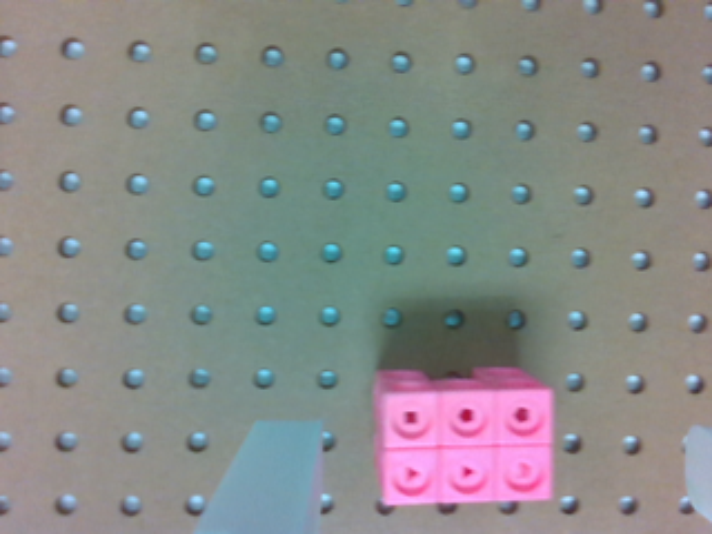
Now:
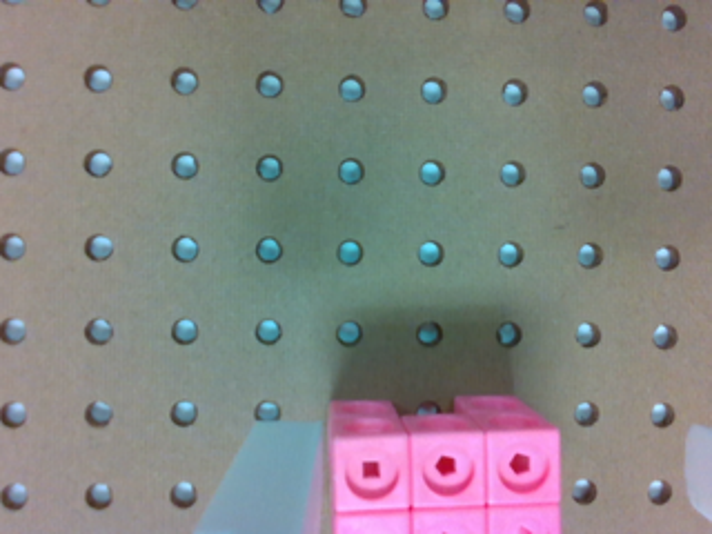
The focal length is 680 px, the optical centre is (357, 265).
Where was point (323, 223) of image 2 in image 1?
[373, 231]
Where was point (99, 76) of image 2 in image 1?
[203, 117]
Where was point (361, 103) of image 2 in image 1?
[405, 138]
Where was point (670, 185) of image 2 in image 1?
[645, 203]
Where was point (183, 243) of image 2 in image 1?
[265, 245]
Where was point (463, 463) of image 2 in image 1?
[479, 414]
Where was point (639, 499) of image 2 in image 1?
[616, 450]
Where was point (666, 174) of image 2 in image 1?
[642, 194]
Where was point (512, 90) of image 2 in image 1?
[523, 128]
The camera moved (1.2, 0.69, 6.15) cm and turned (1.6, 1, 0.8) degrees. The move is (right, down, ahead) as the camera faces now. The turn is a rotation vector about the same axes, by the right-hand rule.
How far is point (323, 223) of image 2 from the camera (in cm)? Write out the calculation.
Match in image 1: (373, 231)
Lens distortion: small
With the camera's turn undone = (373, 231) rotated by (-1.6, -1, -0.8) degrees = (361, 250)
Shift in x = 361 − 323 = 38 px
Pixels from centre = 361 − 357 = 4 px
Depth = (focal length × move right − pixels from centre × move ahead) / shift = (680 × 1.2 − 4 × 6.15) / 38 = (816 − 24.6) / 38 = 791.4 / 38 = 20.8 cm
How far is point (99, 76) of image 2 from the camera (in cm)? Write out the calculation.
Match in image 1: (203, 117)
Lens distortion: small
With the camera's turn undone = (203, 117) rotated by (-1.6, -1, -0.8) degrees = (189, 138)
Shift in x = 189 − 99 = 90 px
Pixels from centre = 189 − 357 = -168 px
Depth = (focal length × move right − pixels from centre × move ahead) / shift = (680 × 1.2 − (-168) × 6.15) / 90 = (816 − (-1033.2)) / 90 = 1849.2 / 90 = 20.5 cm
